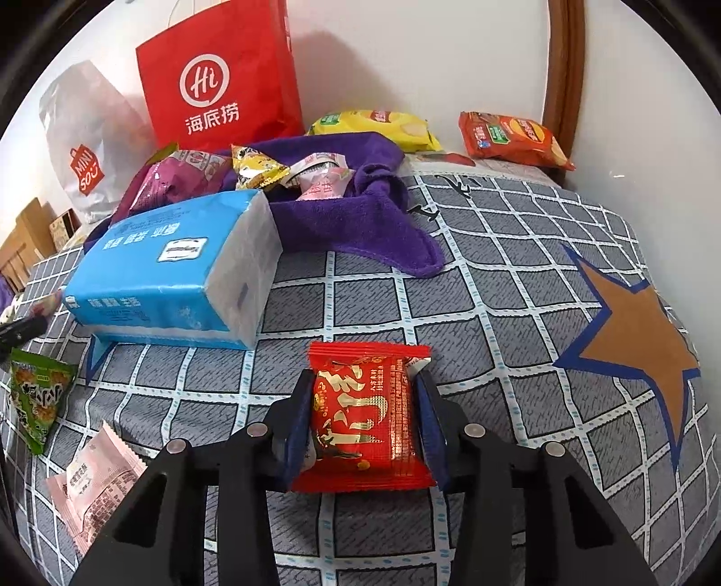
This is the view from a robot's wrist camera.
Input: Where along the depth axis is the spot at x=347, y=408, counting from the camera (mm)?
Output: 97 mm.
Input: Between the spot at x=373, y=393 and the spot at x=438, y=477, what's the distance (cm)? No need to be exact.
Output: 4 cm.
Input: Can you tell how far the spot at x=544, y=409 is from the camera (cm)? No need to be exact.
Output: 11 cm.
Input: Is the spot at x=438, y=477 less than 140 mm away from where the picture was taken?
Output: Yep.
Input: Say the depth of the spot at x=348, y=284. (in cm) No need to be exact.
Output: 17 cm.
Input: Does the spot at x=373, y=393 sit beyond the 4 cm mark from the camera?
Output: Yep.
